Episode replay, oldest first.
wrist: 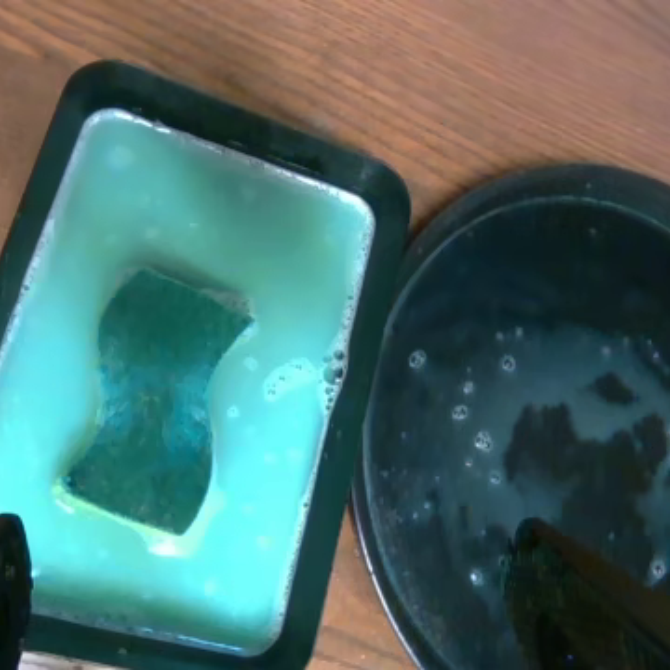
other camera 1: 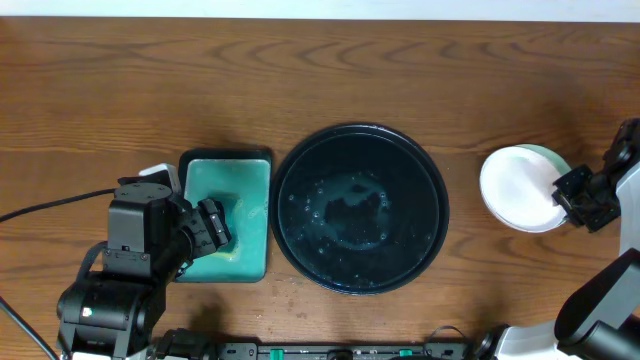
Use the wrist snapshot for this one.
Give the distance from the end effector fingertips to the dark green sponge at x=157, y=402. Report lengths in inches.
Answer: About 8.6 inches
